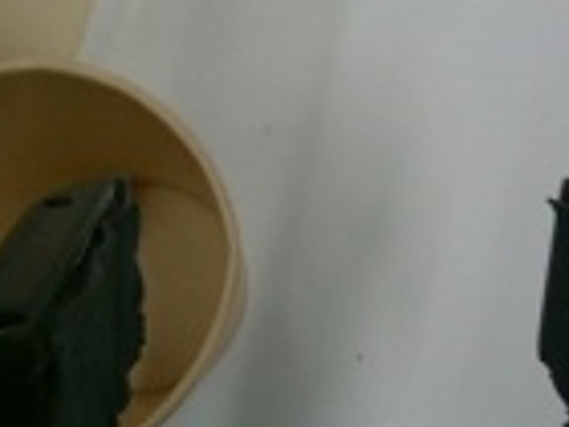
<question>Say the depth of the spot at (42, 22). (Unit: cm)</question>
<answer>21cm</answer>
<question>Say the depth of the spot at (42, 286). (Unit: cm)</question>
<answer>8cm</answer>
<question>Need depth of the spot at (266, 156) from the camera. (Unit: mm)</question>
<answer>231mm</answer>
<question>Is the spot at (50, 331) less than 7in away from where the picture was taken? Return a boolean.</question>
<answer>true</answer>
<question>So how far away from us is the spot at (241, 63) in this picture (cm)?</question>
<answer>23cm</answer>
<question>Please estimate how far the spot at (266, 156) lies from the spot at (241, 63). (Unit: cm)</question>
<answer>3cm</answer>
